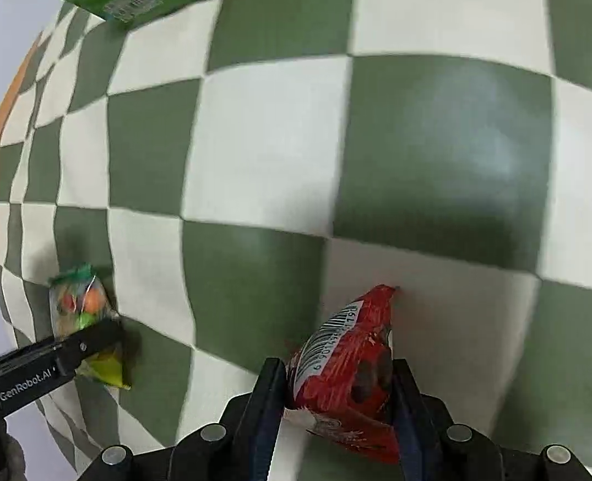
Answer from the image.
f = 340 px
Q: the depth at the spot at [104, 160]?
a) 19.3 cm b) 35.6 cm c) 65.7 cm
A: a)
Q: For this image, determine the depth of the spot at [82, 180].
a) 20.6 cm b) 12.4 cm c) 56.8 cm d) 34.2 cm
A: a)
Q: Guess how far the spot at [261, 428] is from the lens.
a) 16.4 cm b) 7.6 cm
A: b)
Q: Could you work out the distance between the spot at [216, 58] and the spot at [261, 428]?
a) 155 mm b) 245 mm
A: a)
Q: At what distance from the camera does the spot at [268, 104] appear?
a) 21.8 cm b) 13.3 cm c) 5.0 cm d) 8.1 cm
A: b)
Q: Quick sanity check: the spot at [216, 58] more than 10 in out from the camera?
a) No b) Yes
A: a)
